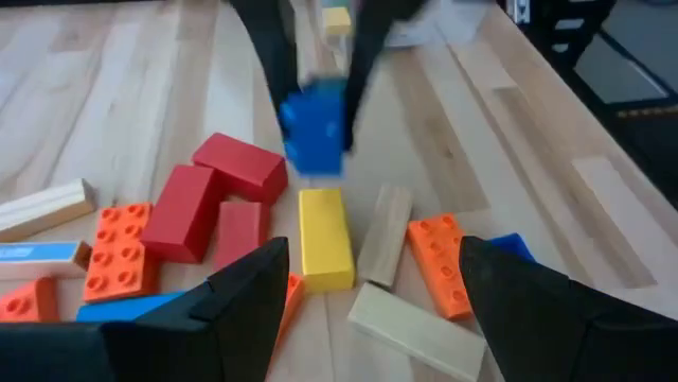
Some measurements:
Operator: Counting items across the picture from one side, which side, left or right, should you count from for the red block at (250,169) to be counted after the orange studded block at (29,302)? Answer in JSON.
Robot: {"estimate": "left"}
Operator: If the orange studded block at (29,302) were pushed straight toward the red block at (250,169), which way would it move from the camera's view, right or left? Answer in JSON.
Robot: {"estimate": "right"}
